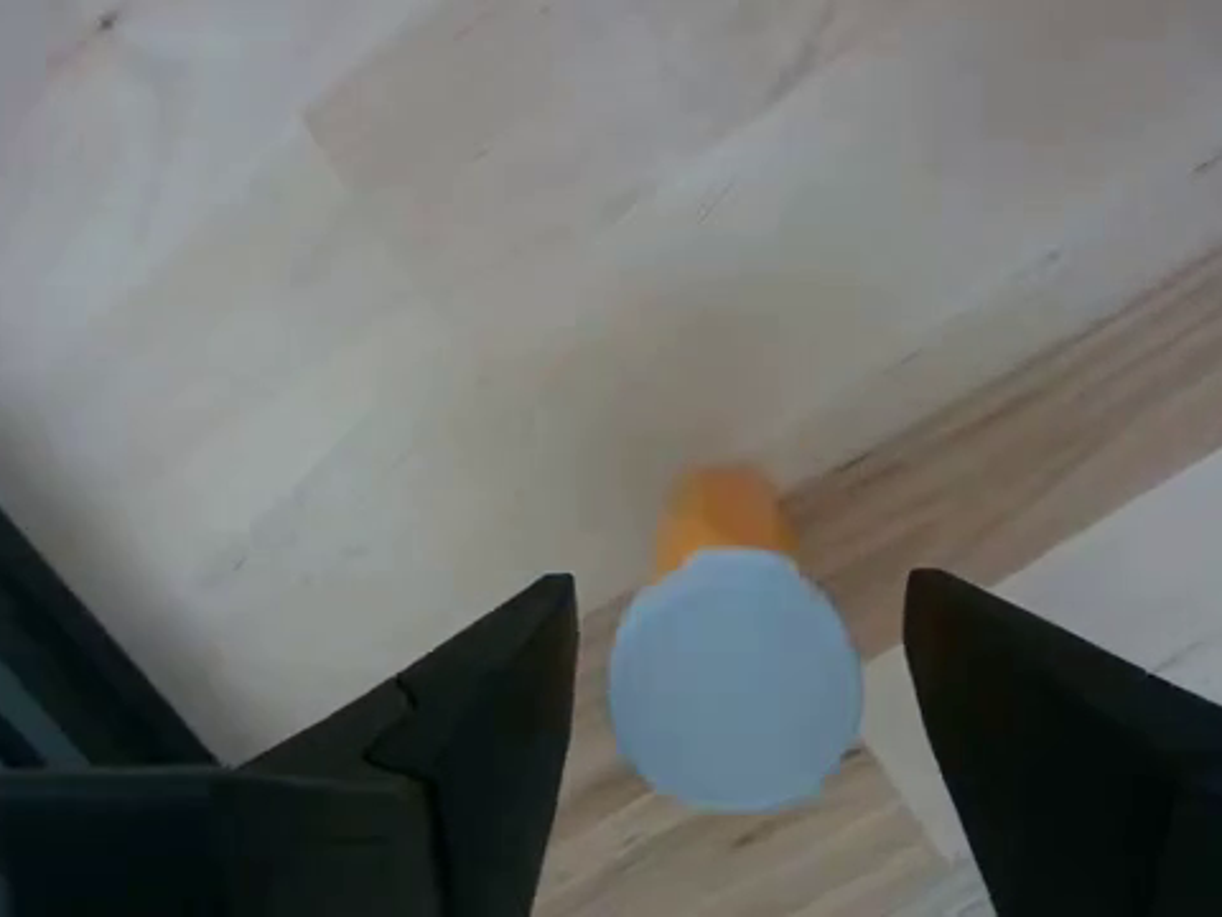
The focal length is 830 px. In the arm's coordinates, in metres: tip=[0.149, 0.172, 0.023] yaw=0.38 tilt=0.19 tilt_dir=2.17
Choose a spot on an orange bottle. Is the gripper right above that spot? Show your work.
Orange bottle: pixel (729, 648)
Spot straight below the gripper: (741, 609)
Offset right in the image ≈ -0.003 m
Offset up in the image ≈ 0.004 m
Image right, in the arm's axes = (cos(yaw), sin(yaw)) = (cos(0.38), sin(0.38)) = (0.929, 0.371)
Image up, in the arm's axes = (-sin(yaw), cos(yaw)) = (-0.371, 0.929)
Move = offset right · image right + offset up · image up = -0.003 · (0.929, 0.371) + 0.004 · (-0.371, 0.929) = (-0.004, 0.003) m
Goal = tip + move = (0.149, 0.172) + (-0.004, 0.003) = (0.145, 0.175) m
Distance to move = √((-0.004)² + 0.003²) = 0.005 m
Lined up (within 0.02 m)? 0.005 < 0.02, so yes
